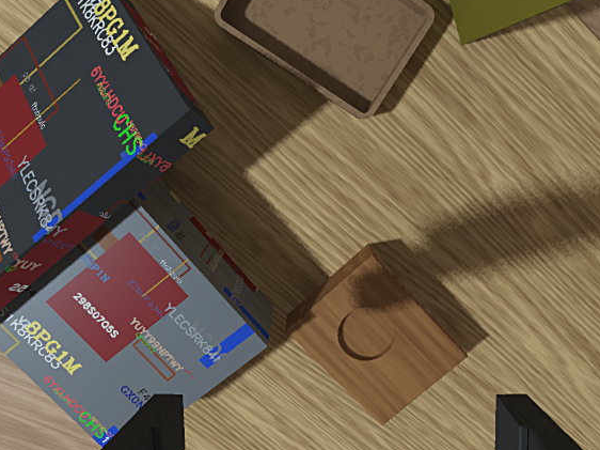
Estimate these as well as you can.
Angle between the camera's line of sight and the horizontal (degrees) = 77
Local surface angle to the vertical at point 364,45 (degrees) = 90
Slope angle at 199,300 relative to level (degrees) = 0
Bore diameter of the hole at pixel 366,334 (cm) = 2.5
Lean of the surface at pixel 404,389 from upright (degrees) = 90
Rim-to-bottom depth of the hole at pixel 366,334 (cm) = 0.3
